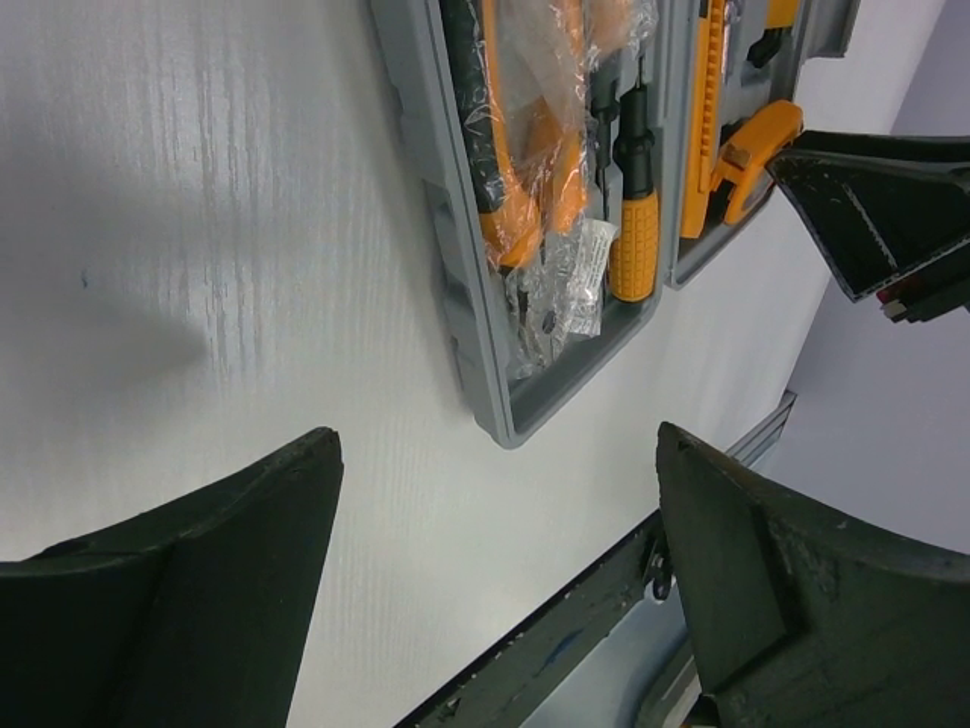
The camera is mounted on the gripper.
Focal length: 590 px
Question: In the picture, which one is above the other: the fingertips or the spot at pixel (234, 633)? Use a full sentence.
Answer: In the picture, the fingertips are above the spot at pixel (234, 633).

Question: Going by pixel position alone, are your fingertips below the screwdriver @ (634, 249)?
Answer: Yes.

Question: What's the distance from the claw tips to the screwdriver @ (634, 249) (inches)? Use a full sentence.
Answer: From the end effector fingertips to the screwdriver @ (634, 249) it is 5.5 in.

